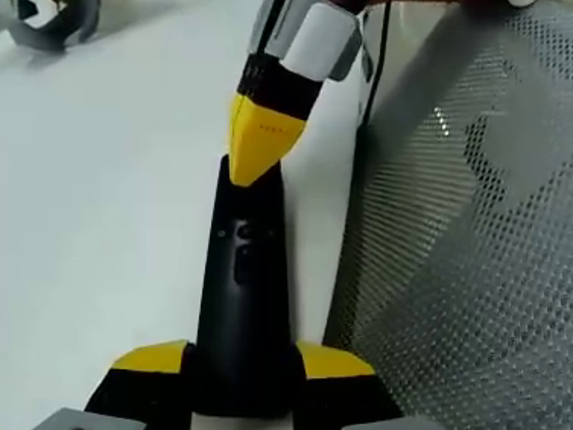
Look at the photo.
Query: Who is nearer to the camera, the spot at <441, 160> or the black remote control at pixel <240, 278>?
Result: Between the black remote control at pixel <240, 278> and the spot at <441, 160>, the nearer to the camera turns out to be the black remote control at pixel <240, 278>.
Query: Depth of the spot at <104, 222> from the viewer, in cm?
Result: The camera sees the spot at <104, 222> at a depth of 17.3 centimetres.
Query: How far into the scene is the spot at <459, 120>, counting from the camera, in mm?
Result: Looking through the camera, the spot at <459, 120> is about 155 millimetres away.
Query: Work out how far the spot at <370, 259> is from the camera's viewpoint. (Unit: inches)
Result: In camera coordinates, the spot at <370, 259> has a depth of 6.8 inches.
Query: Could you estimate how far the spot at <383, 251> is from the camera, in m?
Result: The camera is separated from the spot at <383, 251> by 0.170 metres.
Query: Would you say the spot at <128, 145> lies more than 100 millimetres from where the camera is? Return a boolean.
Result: true
